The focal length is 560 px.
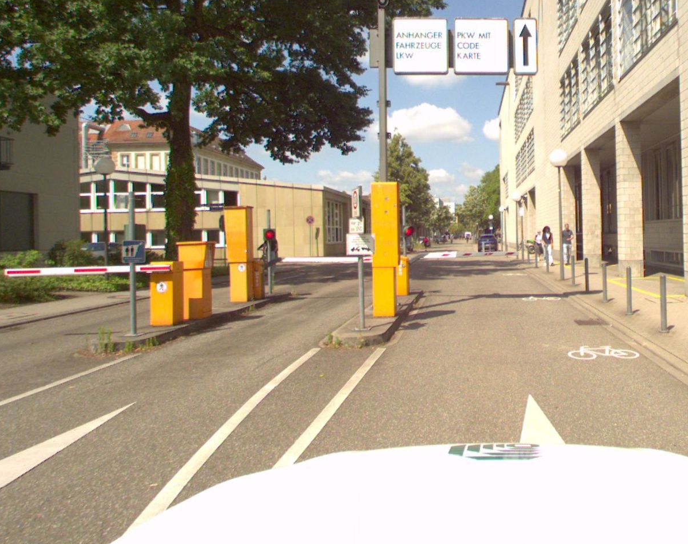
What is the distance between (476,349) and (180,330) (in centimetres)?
489

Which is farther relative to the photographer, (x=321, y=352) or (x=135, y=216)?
(x=135, y=216)

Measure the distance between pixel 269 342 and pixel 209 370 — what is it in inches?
62.9

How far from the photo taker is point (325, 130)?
24539 millimetres

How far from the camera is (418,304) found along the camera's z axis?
1187 cm

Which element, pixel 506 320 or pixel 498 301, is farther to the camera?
pixel 498 301

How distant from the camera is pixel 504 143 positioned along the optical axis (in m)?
68.7

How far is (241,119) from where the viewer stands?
1026 inches

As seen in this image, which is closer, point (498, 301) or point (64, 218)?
point (498, 301)

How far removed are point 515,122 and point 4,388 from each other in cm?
5105

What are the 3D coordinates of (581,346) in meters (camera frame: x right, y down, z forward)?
(3.17, 1.01, 6.97)

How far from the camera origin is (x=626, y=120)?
15.0m

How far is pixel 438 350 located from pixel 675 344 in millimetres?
3097

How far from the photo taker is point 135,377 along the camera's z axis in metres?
7.07

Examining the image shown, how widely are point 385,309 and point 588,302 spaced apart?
4.50 m

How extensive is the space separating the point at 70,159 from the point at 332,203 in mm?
19072

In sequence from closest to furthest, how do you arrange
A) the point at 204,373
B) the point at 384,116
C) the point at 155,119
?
1. the point at 204,373
2. the point at 384,116
3. the point at 155,119

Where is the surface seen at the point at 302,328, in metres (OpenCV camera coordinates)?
(-0.53, 0.89, 9.64)

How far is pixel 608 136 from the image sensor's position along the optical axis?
57.9 ft

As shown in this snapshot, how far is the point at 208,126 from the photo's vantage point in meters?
25.6

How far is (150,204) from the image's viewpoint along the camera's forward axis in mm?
42023

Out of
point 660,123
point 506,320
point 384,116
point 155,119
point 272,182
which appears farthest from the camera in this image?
point 272,182

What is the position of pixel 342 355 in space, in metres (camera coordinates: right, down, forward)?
(0.07, 1.03, 7.32)
